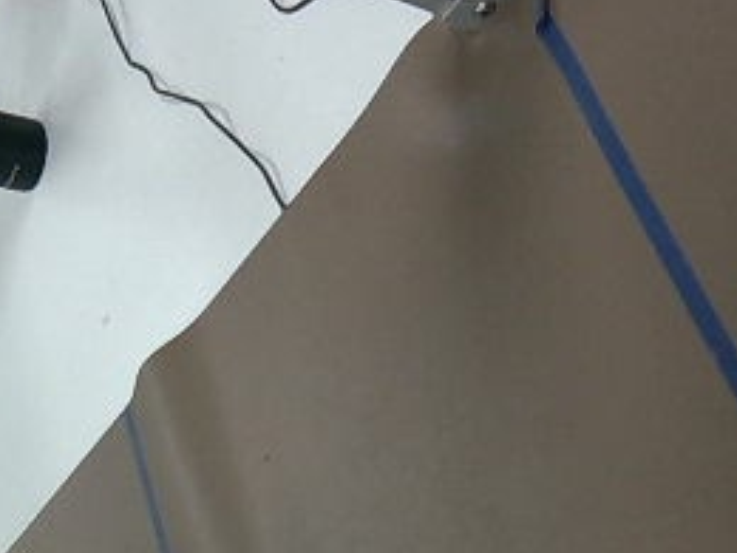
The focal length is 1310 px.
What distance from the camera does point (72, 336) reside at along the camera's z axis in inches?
45.47

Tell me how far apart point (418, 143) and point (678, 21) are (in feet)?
0.515

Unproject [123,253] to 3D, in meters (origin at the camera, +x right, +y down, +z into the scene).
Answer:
(-0.207, -0.019, 1.105)

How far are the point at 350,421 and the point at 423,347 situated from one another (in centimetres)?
6.5

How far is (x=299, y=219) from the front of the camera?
2.396 ft

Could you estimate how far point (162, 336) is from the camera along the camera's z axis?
1.034 meters

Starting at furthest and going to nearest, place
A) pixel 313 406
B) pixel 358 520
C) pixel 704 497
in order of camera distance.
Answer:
pixel 313 406 → pixel 358 520 → pixel 704 497

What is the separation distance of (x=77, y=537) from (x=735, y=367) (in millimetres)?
534

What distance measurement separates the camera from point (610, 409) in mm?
541

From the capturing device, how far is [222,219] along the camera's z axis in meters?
0.990

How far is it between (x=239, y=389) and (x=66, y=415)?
0.440 m

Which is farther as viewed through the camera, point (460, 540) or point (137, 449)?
point (137, 449)

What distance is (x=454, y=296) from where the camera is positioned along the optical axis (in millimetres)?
624

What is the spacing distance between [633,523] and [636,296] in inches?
3.63

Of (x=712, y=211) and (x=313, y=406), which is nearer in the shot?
(x=712, y=211)

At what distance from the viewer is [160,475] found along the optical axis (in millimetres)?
808

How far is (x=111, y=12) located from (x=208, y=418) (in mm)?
527

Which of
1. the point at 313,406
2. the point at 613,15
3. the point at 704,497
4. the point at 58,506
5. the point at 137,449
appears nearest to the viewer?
the point at 704,497

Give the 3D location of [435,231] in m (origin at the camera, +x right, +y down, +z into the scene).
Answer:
(0.032, -0.022, 0.641)

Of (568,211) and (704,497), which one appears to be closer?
(704,497)

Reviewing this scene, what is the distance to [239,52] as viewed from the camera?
100.3 cm

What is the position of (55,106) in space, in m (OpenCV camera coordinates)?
(-0.295, -0.159, 1.247)

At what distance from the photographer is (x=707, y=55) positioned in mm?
530
